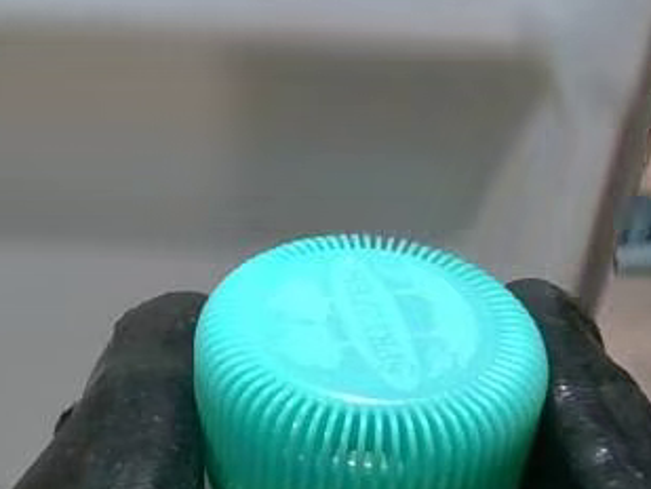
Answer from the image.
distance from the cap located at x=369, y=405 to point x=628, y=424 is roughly 2 centimeters
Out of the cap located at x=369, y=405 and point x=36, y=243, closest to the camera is the cap located at x=369, y=405.
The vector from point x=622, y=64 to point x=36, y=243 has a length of 23 centimeters.
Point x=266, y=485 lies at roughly 7 centimeters from the camera.
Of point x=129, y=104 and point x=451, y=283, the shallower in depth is point x=451, y=283.
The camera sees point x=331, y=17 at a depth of 26 centimeters.
